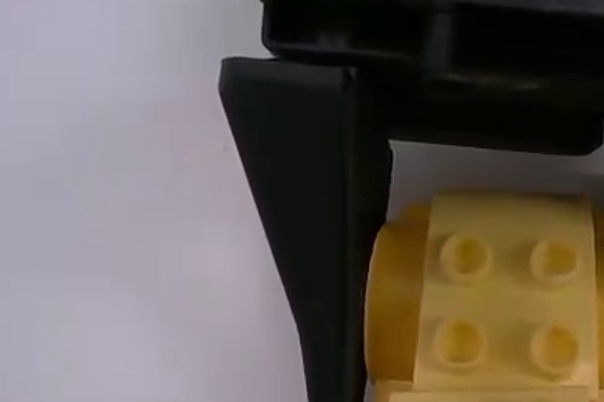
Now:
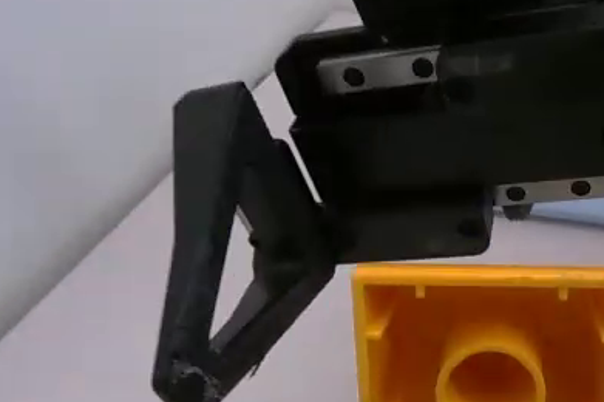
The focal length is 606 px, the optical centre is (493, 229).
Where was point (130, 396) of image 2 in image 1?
out of view
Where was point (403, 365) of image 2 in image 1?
moved
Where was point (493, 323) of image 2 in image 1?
moved
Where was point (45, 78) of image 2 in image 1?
out of view
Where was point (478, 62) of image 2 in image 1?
moved
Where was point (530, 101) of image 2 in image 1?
moved
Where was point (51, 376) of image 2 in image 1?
out of view
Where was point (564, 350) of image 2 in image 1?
moved
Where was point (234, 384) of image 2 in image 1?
moved
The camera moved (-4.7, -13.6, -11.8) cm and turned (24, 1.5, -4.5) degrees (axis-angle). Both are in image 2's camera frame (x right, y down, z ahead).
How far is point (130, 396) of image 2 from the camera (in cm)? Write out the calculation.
Same point in image 1: out of view, so can't triangulate
Estimated depth: about 36.6 cm
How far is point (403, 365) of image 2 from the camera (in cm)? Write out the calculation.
Same point in image 1: it moved, so can't triangulate
Estimated depth: about 8.0 cm
